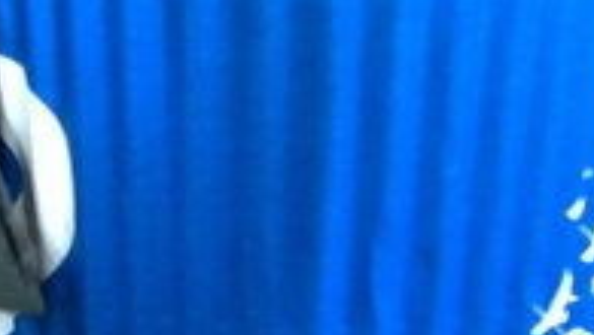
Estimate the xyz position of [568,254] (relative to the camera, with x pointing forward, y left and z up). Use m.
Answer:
(0.056, -0.021, -0.007)

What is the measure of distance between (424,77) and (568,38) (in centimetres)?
1.2

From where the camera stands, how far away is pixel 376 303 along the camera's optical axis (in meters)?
0.05

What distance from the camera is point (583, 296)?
0.06 m

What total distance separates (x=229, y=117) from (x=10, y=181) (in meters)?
0.02

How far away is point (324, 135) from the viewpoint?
47 mm

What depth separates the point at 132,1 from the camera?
46 mm

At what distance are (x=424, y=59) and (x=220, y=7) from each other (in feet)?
0.05

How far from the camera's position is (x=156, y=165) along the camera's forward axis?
0.156 ft

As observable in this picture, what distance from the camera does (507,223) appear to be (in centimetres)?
5.3

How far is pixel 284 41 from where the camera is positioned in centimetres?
4.6

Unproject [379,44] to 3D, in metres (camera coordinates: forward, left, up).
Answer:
(0.047, -0.005, 0.008)

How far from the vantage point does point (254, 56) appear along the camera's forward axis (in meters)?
0.05

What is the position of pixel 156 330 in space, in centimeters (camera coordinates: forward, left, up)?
(4.9, 1.1, -1.3)

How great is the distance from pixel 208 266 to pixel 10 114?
0.066ft

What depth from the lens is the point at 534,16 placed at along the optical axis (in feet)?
0.17
